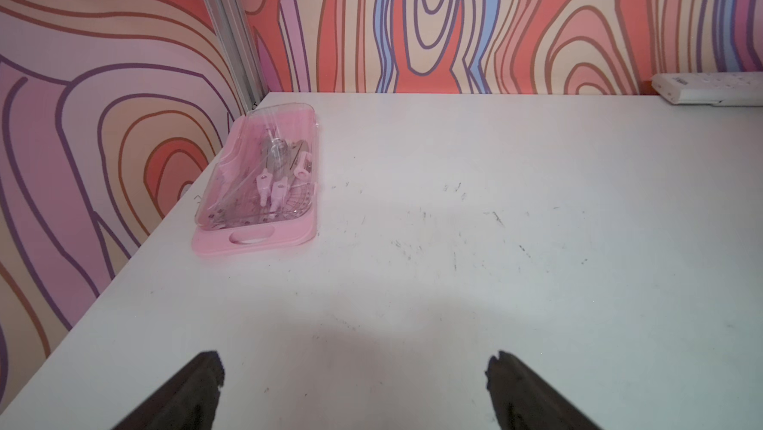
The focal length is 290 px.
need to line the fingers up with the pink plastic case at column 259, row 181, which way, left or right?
Left.

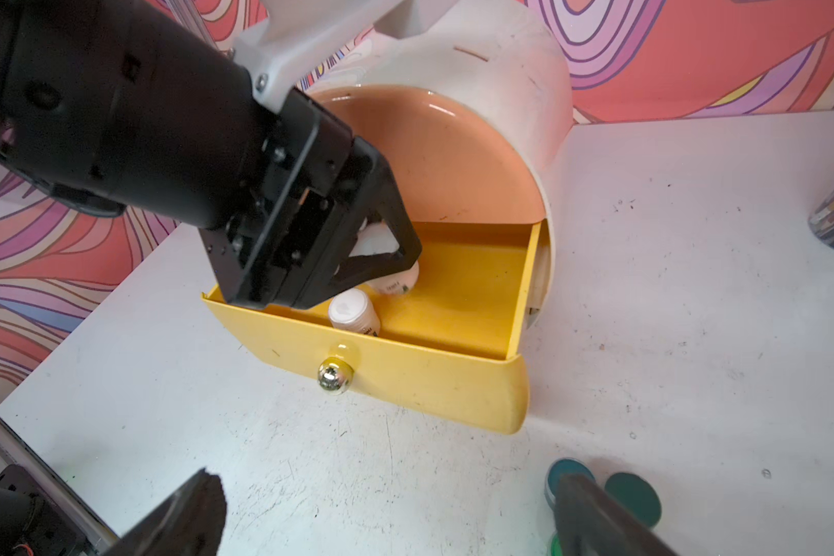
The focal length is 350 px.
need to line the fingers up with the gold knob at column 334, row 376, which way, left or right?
Left.

